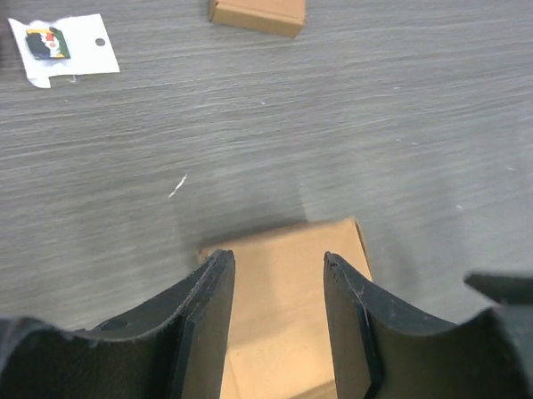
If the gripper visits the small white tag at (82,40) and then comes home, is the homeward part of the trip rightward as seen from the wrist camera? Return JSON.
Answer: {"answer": "yes"}
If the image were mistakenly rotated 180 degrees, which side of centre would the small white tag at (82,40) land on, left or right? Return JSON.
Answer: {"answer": "right"}
